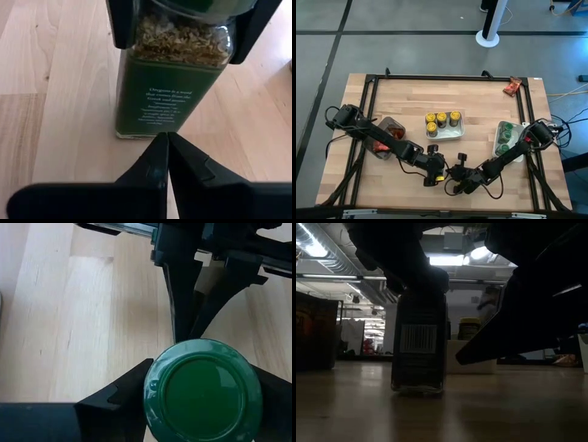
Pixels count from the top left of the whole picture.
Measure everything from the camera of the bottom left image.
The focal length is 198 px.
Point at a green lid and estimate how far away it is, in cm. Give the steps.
Position in the image: (201, 390)
Opposite edges: (143, 390), (261, 390)
Size in the image = 261 − 143 = 118 px
Actual size ≈ 4.3 cm
Depth = focal length × actual size / size in the image = 198 × 4.3 / 118 = 7.2 cm
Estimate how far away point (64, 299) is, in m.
0.19
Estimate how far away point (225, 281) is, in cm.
12.1
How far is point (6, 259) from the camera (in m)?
0.20
